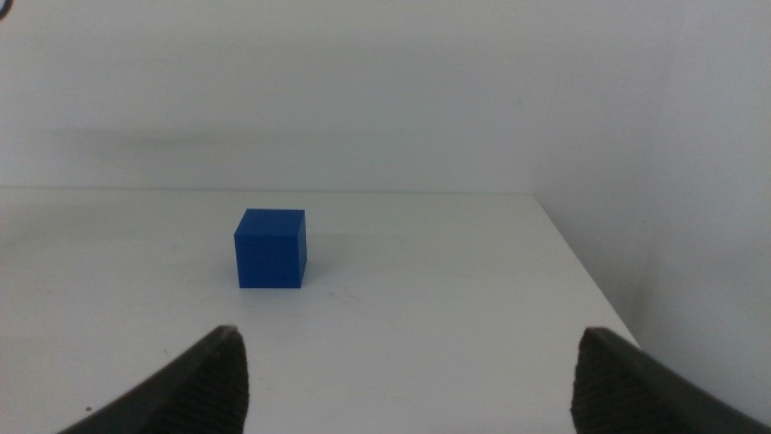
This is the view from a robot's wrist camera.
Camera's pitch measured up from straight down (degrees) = 65°
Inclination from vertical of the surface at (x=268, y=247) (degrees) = 6°
